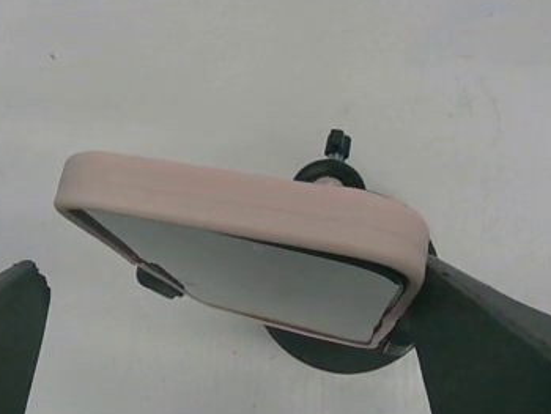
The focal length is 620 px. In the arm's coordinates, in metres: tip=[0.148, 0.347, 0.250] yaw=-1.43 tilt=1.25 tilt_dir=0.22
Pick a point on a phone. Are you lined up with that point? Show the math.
Phone: at (325, 263)
Going straight down, the gripper lands at: (224, 274)
Error right in the picture: about 0.025 m
Error up in the picture: about -0.002 m
Picture right, in the arm's axes = (cos(yaw), sin(yaw)) = (cos(-1.43), sin(-1.43)) = (0.140, -0.990)
Picture up, in the arm's axes = (-sin(yaw), cos(yaw)) = (0.990, 0.140)
Move = error right * picture right + error up * picture up = 0.025 * (0.140, -0.990) + (-0.002) * (0.990, 0.140) = (0.002, -0.025) m
Target = tip + move = (0.148, 0.347) + (0.002, -0.025) = (0.150, 0.322) m
Length of the move = sqrt(0.002^2 + (-0.025)^2) = 0.025 m
Lined up (within 0.02 m)? 0.025 >= 0.02, so no
